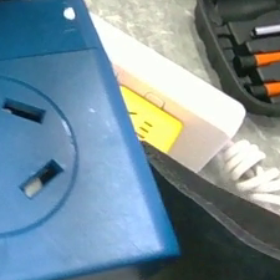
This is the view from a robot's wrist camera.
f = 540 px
Which is the more distant of pixel 42,126 and pixel 242,92? -> Pixel 242,92
how far is pixel 42,126 from pixel 7,112 in real life
Give it in inches. -> 0.3 inches
distance camera pixel 35,117
Give it in inches. -> 4.0 inches
Find the distance between pixel 129,230 and the camera. Give it in inches. -> 3.8 inches
What's the distance to pixel 1,6 from the camera position in inches? -> 4.3 inches
Tell me if pixel 7,112 is nearer to the camera than 8 inches. -> Yep
Can you tell if pixel 146,275 is more than 1.9 inches away from the camera? -> Yep
